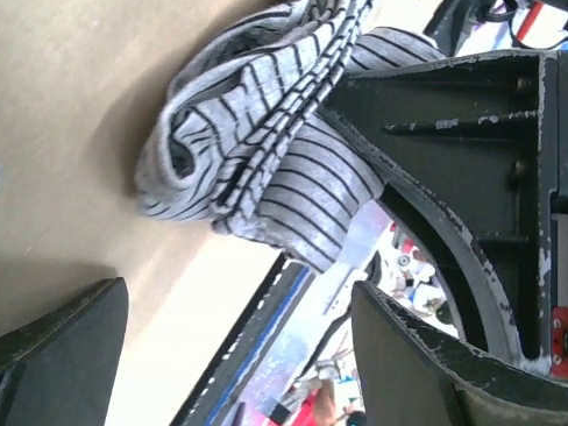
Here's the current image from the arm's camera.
Report the depth value at point (62, 13).
A: 8.3 cm B: 22.7 cm C: 13.7 cm
A
What's the camera depth reading for point (45, 388)?
A: 13.0 cm B: 9.0 cm
B
Would point (558, 89) be more than 9.5 cm from the camera in this shot?
A: No B: Yes
B
Point (196, 71) and point (547, 215): which of them is farther from the lens?
A: point (196, 71) B: point (547, 215)
B
In three-dimensional space, how far apart are point (62, 13) and point (196, 71)?
A: 8.1 cm B: 4.4 cm
B
How much is the distance from point (547, 215) to point (558, 89)?
A: 4.0 cm B: 7.5 cm C: 2.2 cm D: 13.9 cm
A
